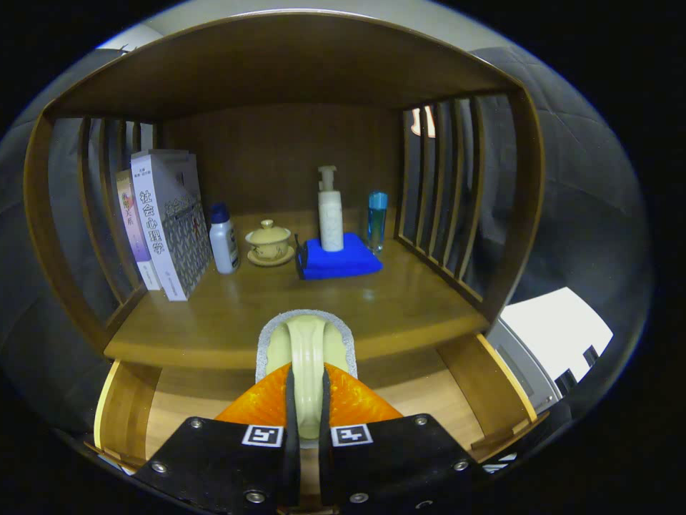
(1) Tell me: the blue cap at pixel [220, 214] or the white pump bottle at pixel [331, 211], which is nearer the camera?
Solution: The blue cap is closest.
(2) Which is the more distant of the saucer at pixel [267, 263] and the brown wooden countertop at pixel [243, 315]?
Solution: The saucer is the farther one.
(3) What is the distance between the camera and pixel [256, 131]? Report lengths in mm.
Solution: The camera is 378 mm from pixel [256, 131].
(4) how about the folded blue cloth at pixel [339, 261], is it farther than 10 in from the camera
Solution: Yes.
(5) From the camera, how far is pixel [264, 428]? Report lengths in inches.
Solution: I'd estimate 2.3 in.
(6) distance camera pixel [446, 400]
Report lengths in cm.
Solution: 26.9 cm from the camera.
